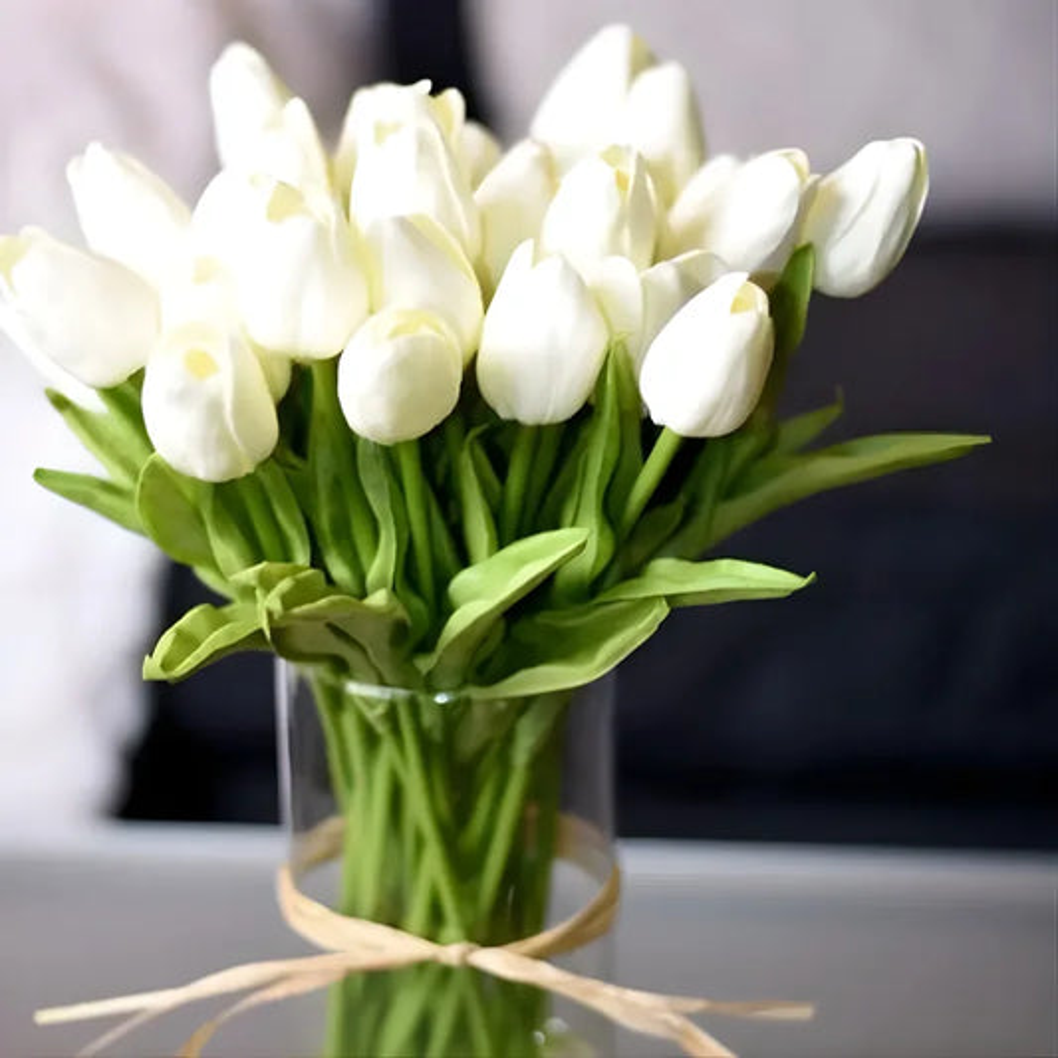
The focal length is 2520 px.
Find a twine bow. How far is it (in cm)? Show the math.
Location: (409, 953)
Opposite edges: (34, 1019), (808, 1007)
Size in pixels = sqrt((808 - 34)^2 + (1019 - 1007)^2) = 774 px
Actual size: about 24.8 cm
Distance from the camera = focal length * actual size / size in pixels = 2520 * 24.8 / 774 = 80.7 cm
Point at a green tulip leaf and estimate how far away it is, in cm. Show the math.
Location: (832, 473)
Opposite edges: (717, 507), (987, 437)
Size in pixels = sqrt((987 - 717)^2 + (507 - 437)^2) = 279 px
Actual size: about 8.6 cm
Distance from the camera = focal length * actual size / size in pixels = 2520 * 8.6 / 279 = 77.7 cm
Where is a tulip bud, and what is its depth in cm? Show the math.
Location: (540, 340)
Opposite edges: (534, 245), (534, 423)
Size in pixels = 423 - 245 = 178 px
Actual size: about 5.0 cm
Distance from the camera = focal length * actual size / size in pixels = 2520 * 5.0 / 178 = 70.8 cm
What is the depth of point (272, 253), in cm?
69.2
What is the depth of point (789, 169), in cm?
72.3
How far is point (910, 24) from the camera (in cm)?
103.3
